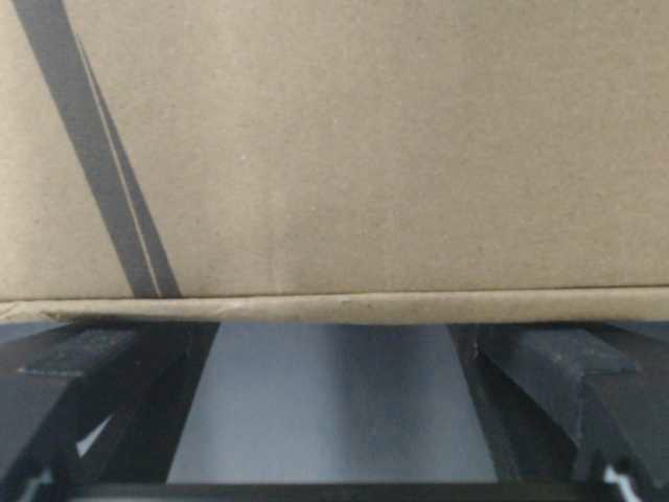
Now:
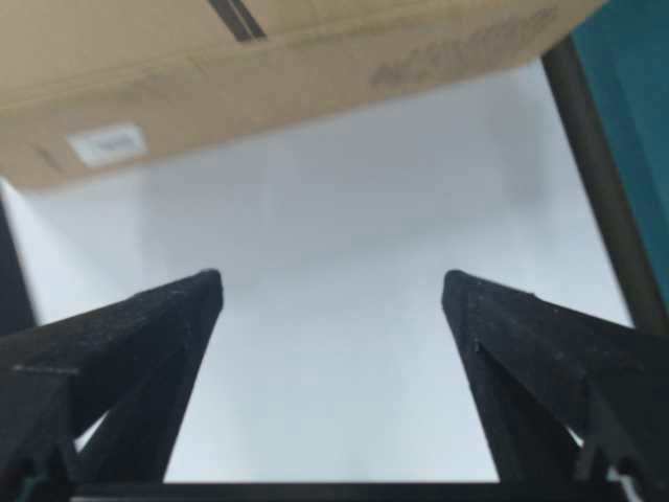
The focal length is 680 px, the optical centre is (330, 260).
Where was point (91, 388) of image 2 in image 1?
on the gripper
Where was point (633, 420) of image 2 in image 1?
on the gripper
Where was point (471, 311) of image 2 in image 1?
on the gripper
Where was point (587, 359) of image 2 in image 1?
on the gripper
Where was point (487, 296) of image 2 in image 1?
on the gripper
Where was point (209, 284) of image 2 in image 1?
on the gripper
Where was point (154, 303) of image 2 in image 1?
on the gripper
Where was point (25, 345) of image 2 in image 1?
on the gripper
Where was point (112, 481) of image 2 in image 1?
on the gripper
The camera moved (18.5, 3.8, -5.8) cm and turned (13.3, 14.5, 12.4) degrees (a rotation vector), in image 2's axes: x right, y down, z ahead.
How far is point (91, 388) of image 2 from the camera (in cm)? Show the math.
Same point in image 1: it moves with the camera, so can't triangulate
Estimated depth ≈ 9.3 cm
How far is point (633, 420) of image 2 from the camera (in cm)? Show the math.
Same point in image 1: it moves with the camera, so can't triangulate
Estimated depth ≈ 7.7 cm
